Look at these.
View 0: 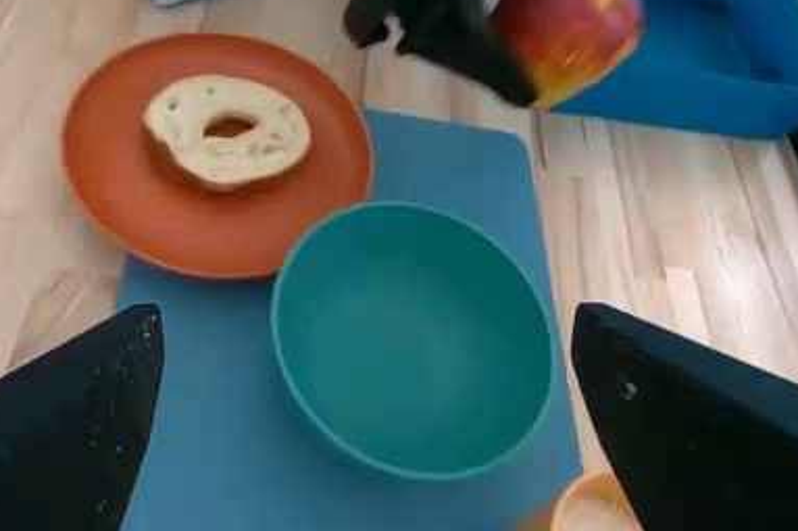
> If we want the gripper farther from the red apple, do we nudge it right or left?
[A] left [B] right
A
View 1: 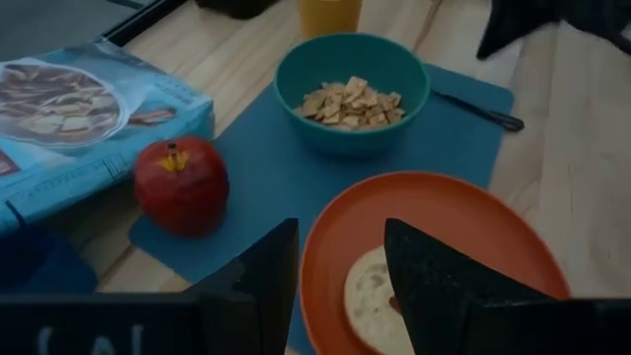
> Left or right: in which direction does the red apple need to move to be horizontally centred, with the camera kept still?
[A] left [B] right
B
